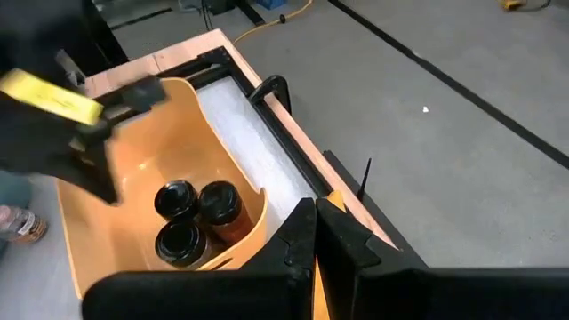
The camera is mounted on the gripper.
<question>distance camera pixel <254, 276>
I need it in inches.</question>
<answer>Approx. 1.4 in</answer>
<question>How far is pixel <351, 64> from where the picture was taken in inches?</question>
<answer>Approx. 75.1 in</answer>
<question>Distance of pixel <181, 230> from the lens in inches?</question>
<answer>Approx. 11.1 in</answer>
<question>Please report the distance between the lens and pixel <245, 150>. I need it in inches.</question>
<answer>Approx. 18.5 in</answer>
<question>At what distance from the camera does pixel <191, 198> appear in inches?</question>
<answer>Approx. 11.8 in</answer>
